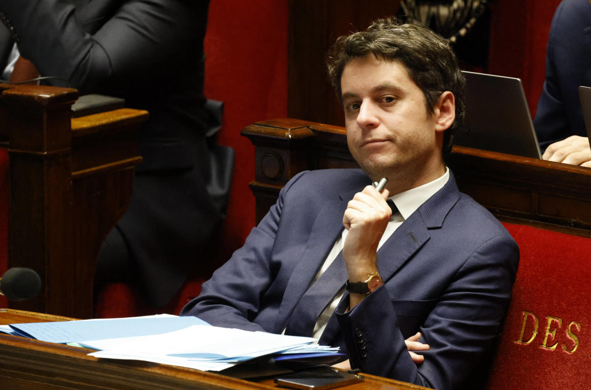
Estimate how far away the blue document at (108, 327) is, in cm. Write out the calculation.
Edges: (22, 335), (208, 323)
Real size ≈ 26.6 cm
Size in the image = √((208 - 22)² + (335 - 323)²) = 186 px
Focal length ≈ 5210 px
Depth = focal length · real size / size in the image = 5210 · 26.6 / 186 = 745.1 cm
